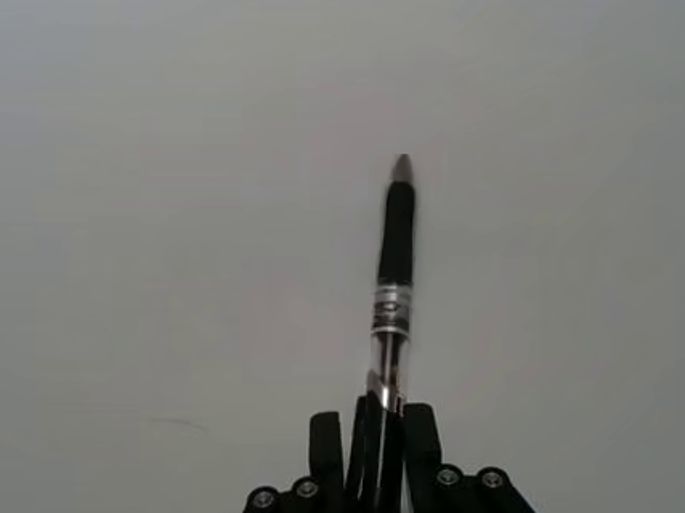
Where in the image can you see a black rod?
[393, 266]

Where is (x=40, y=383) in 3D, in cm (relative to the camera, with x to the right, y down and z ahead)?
(-8.3, 3.5, 17.7)

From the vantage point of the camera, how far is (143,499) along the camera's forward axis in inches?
6.55

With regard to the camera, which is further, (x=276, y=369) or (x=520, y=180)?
(x=520, y=180)

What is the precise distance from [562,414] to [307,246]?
0.281 ft

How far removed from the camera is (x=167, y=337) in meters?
0.18

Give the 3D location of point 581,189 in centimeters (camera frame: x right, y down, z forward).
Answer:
(7.6, -2.1, 19.9)

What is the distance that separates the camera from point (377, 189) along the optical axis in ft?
0.67

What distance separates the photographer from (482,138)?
0.21 metres

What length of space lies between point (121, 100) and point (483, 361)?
156 millimetres

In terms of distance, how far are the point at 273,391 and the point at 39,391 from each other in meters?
0.06

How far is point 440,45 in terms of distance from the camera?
23.6 cm

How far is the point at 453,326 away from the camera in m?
0.18

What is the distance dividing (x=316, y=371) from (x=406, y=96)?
4.07 inches

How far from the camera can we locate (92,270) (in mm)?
193

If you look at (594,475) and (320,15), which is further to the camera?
(320,15)

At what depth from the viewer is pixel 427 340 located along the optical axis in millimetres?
177

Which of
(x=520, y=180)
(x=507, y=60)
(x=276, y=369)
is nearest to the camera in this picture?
(x=276, y=369)
